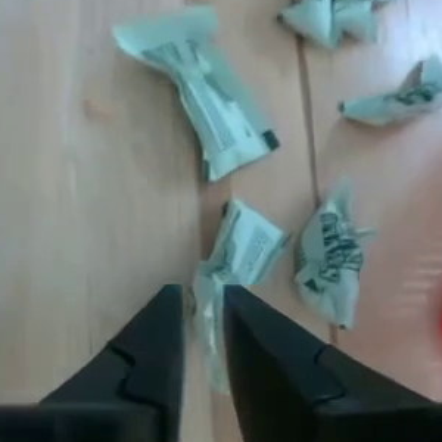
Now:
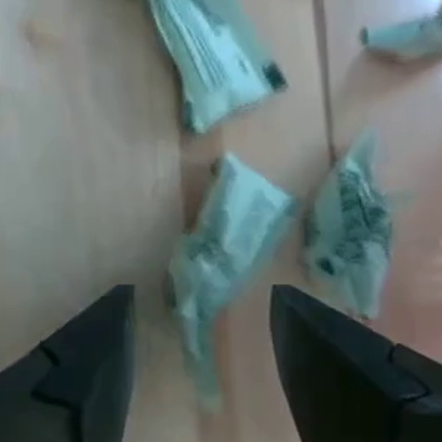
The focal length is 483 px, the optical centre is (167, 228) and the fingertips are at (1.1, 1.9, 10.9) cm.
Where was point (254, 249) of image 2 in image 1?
[255, 272]
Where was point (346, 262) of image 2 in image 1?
[327, 283]
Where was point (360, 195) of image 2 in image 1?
[338, 231]
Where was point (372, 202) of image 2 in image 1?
[347, 237]
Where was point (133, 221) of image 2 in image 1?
[162, 250]
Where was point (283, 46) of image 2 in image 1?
[277, 114]
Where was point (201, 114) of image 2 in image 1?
[215, 168]
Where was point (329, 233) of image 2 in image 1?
[313, 261]
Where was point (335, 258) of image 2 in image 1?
[318, 280]
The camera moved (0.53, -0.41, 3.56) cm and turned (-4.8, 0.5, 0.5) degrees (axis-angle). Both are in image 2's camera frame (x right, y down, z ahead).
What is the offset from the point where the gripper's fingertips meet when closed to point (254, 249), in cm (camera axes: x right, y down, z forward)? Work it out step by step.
Same point in image 1: (255, 272)
Lens distortion: small
Corrected for the turn = (255, 272) rotated by (4.8, -0.5, -0.5) degrees = (251, 231)
Disparity in y = 231 - 249 = -18 px
Pixels from centre = 231 - 228 = 3 px
Depth = (focal length · move down - pixels from centre · move ahead) / disparity = (483 · (-0.41) - 3 · 3.56) / (-18) = (-198.03 - 10.68) / (-18) = -208.71 / (-18) = 11.6 cm
Right of the camera = (x - centre x) · depth / focal length = (254 - 167) · 11.6 / 483 = 2.1 cm
Down from the camera = (y - centre y) · depth / focal length = (249 - 228) · 11.6 / 483 = 0.5 cm
Offset = (right, down, depth) - fingertips = (2.1, 0.5, 11.6) - (1.1, 1.9, 10.9) = (1.0, -1.4, 0.7) cm
Between the fingers? maybe
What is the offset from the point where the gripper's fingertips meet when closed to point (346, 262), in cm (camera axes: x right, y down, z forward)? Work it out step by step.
Same point in image 1: (327, 283)
Lens distortion: small
Corrected for the turn = (327, 283) rotated by (4.8, -0.5, -0.5) degrees = (322, 241)
Disparity in x = 322 - 346 = -24 px
Pixels from centre = 322 - 167 = 155 px
Depth = (focal length · move right - pixels from centre · move ahead) / disparity = (483 · 0.53 - 155 · 3.56) / (-24) = (255.99 - 551.8) / (-24) = -295.81 / (-24) = 12.3 cm
Right of the camera = (x - centre x) · depth / focal length = (346 - 167) · 12.3 / 483 = 4.6 cm
Down from the camera = (y - centre y) · depth / focal length = (262 - 228) · 12.3 / 483 = 0.9 cm
Offset = (right, down, depth) - fingertips = (4.6, 0.9, 12.3) - (1.1, 1.9, 10.9) = (3.5, -1.0, 1.4) cm
Between the fingers? no
